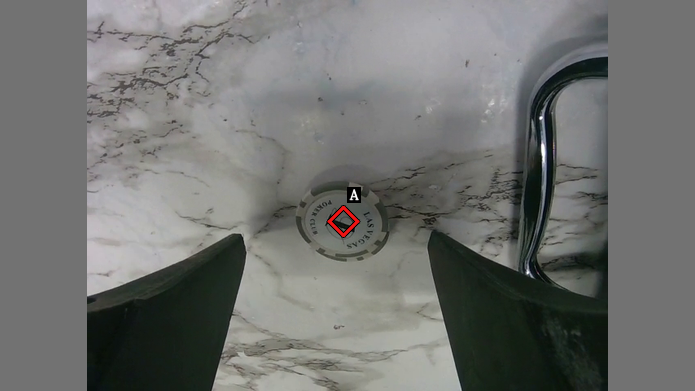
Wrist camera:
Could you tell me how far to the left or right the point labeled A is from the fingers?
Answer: right by 0.3 cm
